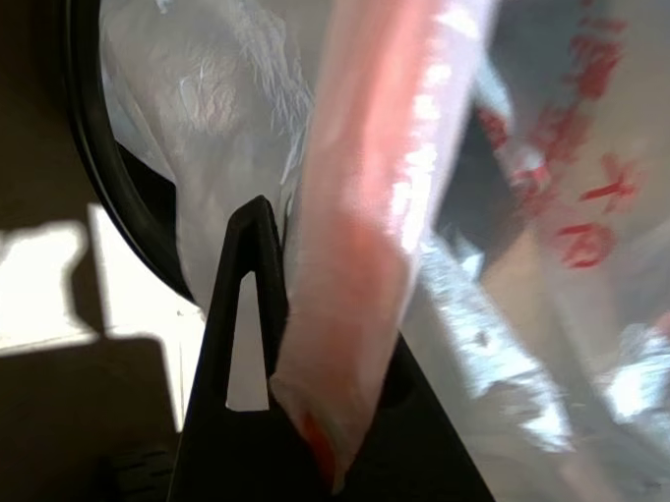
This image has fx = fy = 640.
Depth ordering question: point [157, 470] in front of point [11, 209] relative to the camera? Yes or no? no
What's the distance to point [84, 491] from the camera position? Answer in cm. 54.1 centimetres
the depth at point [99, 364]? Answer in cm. 52.1 centimetres
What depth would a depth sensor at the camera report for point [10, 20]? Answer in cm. 39.9 centimetres
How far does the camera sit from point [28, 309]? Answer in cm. 46.8 centimetres
